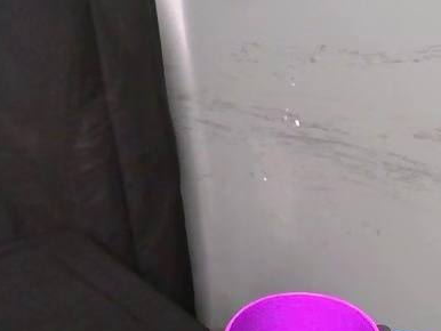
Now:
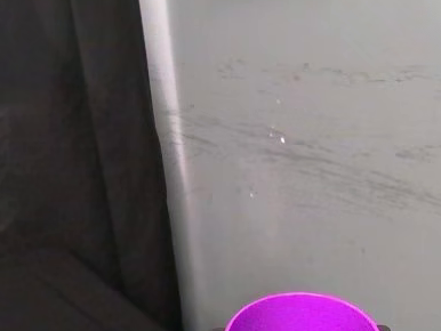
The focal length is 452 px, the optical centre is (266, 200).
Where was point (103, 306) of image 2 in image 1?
[120, 287]
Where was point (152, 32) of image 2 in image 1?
[166, 16]
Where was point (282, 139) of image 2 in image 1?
[297, 122]
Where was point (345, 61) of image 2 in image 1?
[361, 41]
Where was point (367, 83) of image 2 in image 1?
[383, 64]
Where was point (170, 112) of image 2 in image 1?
[184, 97]
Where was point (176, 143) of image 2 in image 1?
[190, 128]
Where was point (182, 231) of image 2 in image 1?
[195, 216]
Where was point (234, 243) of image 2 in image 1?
[248, 228]
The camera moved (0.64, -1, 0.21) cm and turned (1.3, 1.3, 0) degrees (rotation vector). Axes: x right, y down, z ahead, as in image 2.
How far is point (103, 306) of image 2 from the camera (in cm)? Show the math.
Same point in image 1: (120, 287)
Lens distortion: small
Corrected for the turn = (120, 287) rotated by (-1.3, -1.3, 0) degrees = (108, 298)
Disparity in y = 298 − 306 = -8 px, too small to triangulate
Estimated depth ≈ 60.8 cm
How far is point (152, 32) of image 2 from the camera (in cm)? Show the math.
Same point in image 1: (166, 16)
Lens distortion: small
Corrected for the turn = (166, 16) rotated by (-1.3, -1.3, 0) degrees = (156, 27)
Disparity in y = 27 − 32 = -5 px, too small to triangulate
Estimated depth ≈ 85.5 cm
